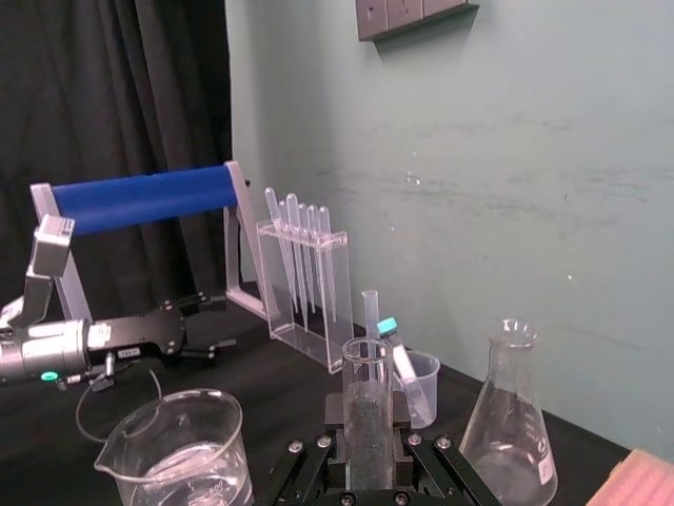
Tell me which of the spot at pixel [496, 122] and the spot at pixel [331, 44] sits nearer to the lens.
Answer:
the spot at pixel [496, 122]
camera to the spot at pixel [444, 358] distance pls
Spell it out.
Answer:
ninety-four centimetres
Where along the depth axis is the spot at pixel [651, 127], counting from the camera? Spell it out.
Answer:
fifty-four centimetres
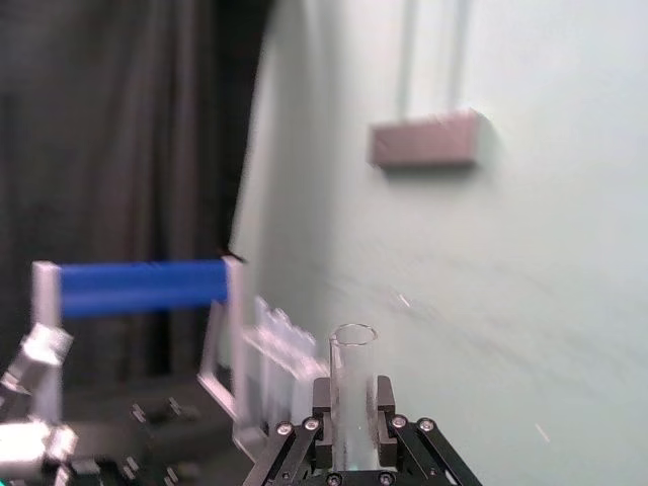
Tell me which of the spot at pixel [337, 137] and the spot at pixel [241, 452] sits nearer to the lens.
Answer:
the spot at pixel [241, 452]
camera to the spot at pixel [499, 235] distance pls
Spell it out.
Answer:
seventy-four centimetres
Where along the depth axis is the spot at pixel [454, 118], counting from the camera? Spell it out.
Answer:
eighty-three centimetres
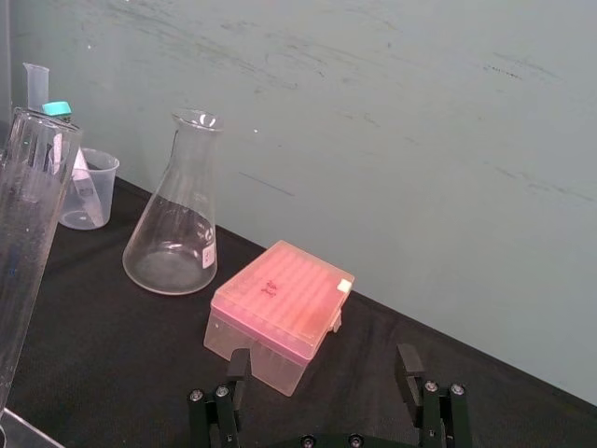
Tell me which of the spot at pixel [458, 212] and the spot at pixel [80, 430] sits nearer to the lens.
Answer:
the spot at pixel [80, 430]
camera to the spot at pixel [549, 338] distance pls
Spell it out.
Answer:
sixty-three centimetres
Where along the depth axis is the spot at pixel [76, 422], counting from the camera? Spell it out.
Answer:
twenty-one centimetres
